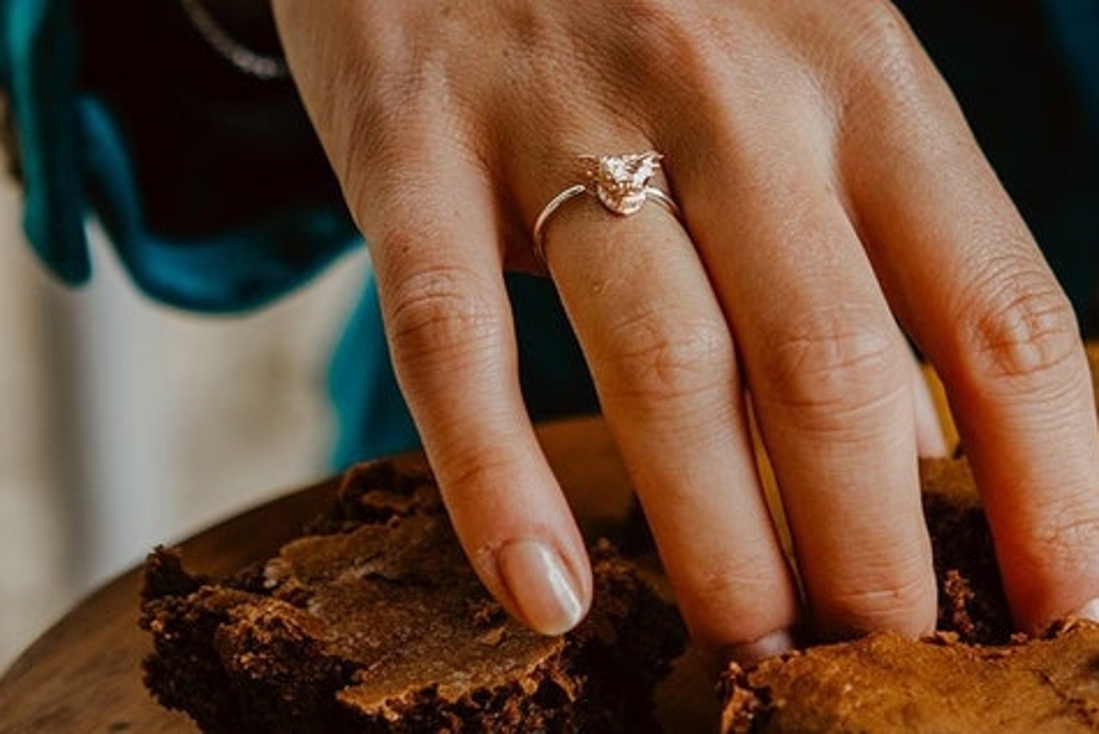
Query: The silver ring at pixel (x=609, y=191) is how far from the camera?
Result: 15.2 in
